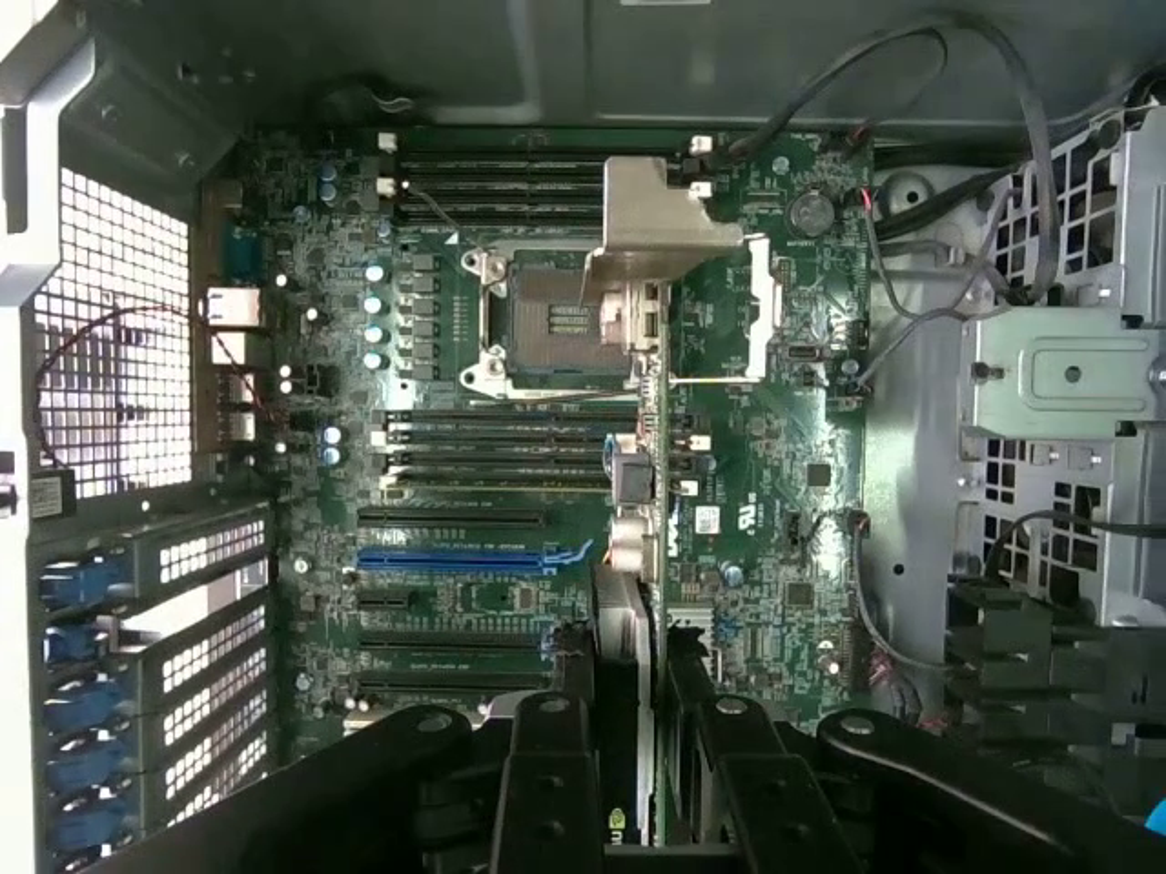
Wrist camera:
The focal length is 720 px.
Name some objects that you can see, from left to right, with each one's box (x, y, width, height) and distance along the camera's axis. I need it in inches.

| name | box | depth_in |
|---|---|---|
| black cable | [33, 304, 238, 164] | 8.7 |
| green computer motherboard | [244, 129, 625, 627] | 13.6 |
| black cable | [725, 24, 222, 140] | 12.2 |
| black cable | [873, 140, 155, 31] | 13.8 |
| black cable | [874, 166, 143, 76] | 13.7 |
| black cable | [880, 239, 129, 56] | 13.9 |
| black cable | [887, 670, 37, 55] | 13.7 |
| black cable | [984, 510, 182, 71] | 12.4 |

